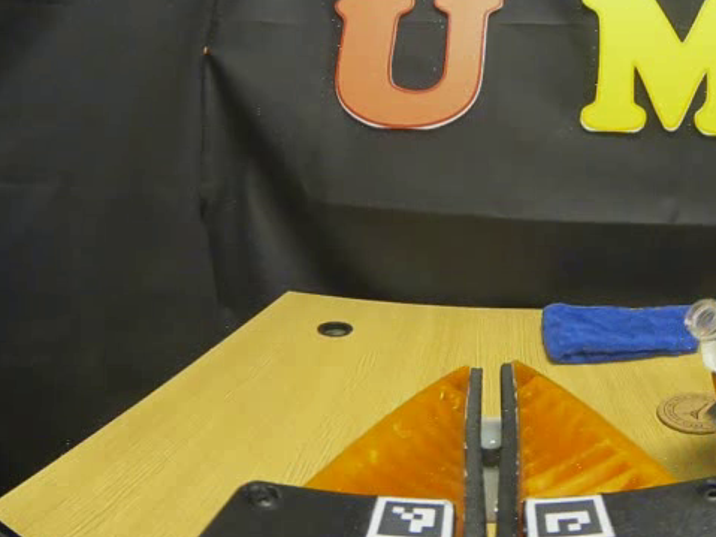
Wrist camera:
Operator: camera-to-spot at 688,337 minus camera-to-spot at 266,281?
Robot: That's about -377 millimetres.
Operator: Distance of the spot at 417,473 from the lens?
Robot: It's about 97 millimetres away.
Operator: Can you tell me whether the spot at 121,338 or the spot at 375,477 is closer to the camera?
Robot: The spot at 375,477 is closest.
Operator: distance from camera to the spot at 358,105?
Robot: 780 millimetres from the camera.
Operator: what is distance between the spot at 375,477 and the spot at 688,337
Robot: It's about 629 millimetres.
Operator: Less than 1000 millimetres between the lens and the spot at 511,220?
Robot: yep
